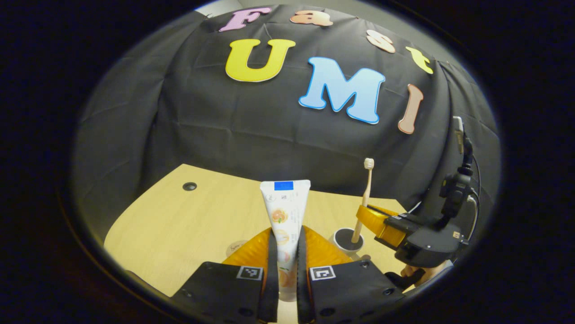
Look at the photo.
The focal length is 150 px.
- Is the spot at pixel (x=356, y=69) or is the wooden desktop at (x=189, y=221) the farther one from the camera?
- The spot at pixel (x=356, y=69)
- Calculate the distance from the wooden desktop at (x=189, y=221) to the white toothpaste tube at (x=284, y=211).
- ~40.9 centimetres
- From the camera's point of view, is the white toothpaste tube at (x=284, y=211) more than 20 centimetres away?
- Nope
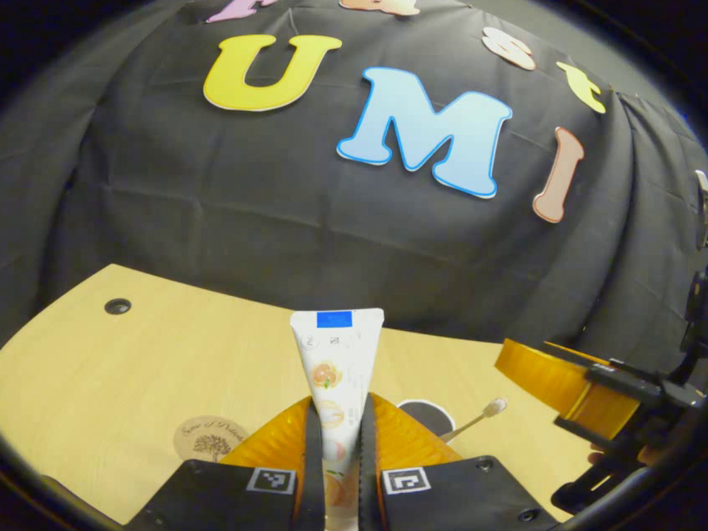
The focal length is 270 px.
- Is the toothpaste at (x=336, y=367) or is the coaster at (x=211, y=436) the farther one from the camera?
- The coaster
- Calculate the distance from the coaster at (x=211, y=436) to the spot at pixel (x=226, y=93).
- ~86.6 centimetres
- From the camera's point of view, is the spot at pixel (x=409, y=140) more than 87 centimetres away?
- Nope
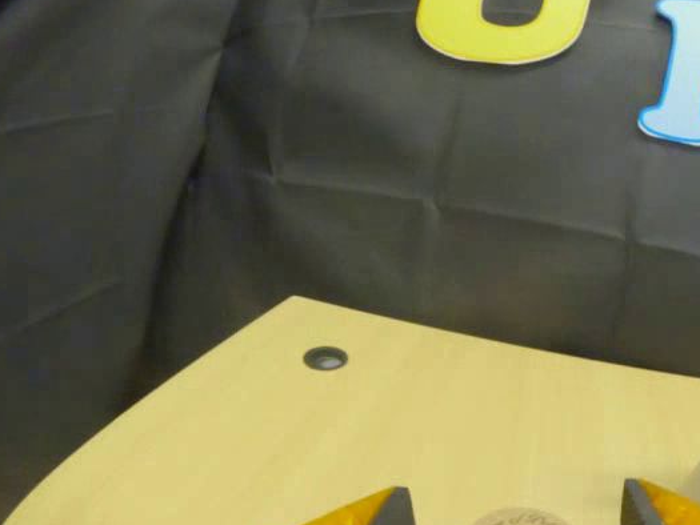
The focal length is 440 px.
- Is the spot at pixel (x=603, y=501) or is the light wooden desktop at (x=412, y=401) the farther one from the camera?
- The light wooden desktop at (x=412, y=401)
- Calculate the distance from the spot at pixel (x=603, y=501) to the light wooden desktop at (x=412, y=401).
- ~26.2 centimetres
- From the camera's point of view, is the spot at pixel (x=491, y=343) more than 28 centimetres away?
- Yep
